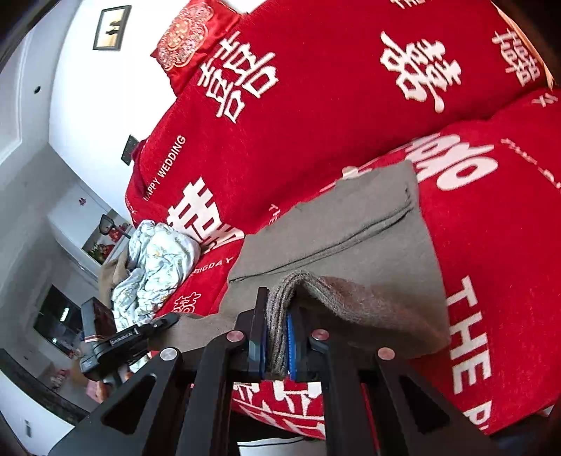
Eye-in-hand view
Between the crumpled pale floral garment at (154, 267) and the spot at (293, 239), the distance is 66.9 cm.
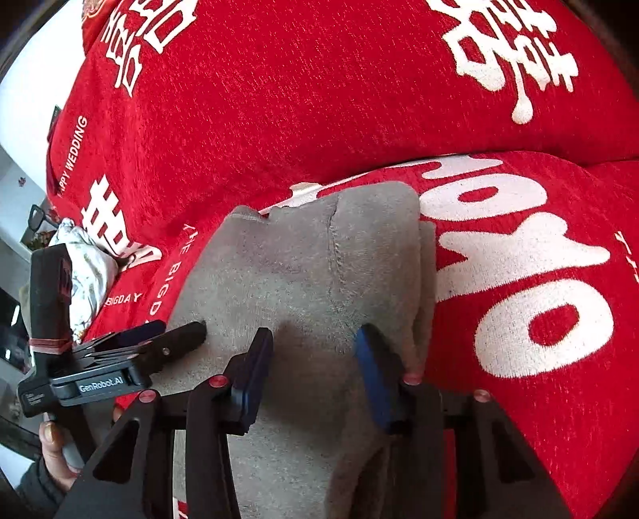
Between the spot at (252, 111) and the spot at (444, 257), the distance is 23.2 cm.
